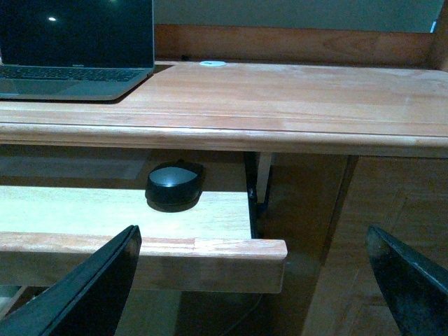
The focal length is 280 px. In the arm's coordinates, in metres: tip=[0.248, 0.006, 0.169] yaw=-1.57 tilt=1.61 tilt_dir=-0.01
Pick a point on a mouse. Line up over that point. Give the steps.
Mouse: at (175, 185)
Where the gripper would land: (244, 312)
Offset right in the picture ≈ -0.061 m
Offset up in the picture ≈ 0.177 m
Picture right, in the arm's axes = (cos(yaw), sin(yaw)) = (cos(-1.57), sin(-1.57)) = (0.001, -1.000)
Picture up, in the arm's axes = (-sin(yaw), cos(yaw)) = (1.000, 0.001)
Move = offset right * picture right + offset up * picture up = -0.061 * (0.001, -1.000) + 0.177 * (1.000, 0.001) = (0.177, 0.061) m
Goal = tip + move = (0.248, 0.006) + (0.177, 0.061) = (0.425, 0.067) m
Distance to move = sqrt(0.177^2 + 0.061^2) = 0.187 m
Lined up before moving (within 0.02 m)? 0.187 >= 0.02, so no
